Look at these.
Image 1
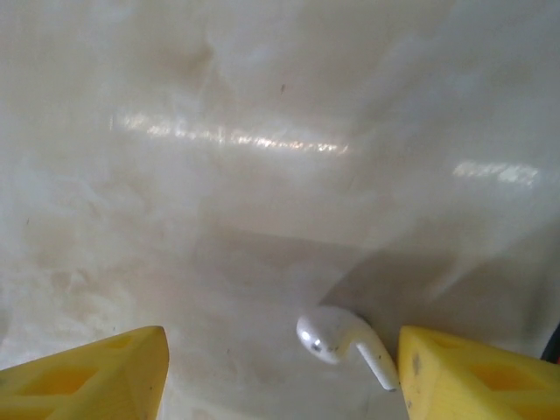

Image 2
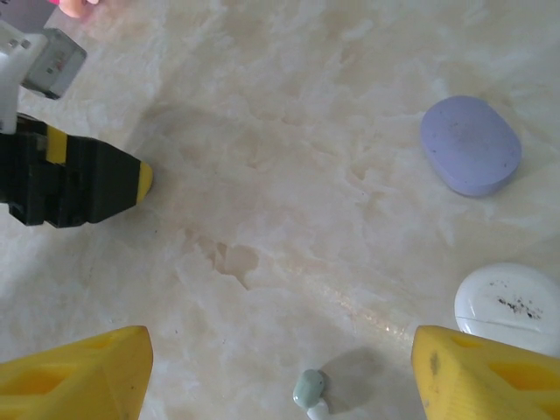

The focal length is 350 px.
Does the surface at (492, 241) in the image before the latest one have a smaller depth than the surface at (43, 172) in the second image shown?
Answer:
yep
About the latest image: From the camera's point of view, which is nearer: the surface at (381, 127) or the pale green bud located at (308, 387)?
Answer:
the pale green bud located at (308, 387)
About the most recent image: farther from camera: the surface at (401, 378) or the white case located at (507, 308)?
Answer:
the surface at (401, 378)
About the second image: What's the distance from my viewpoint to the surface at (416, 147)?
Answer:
about 225 mm
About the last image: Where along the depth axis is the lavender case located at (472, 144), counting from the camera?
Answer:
about 185 mm
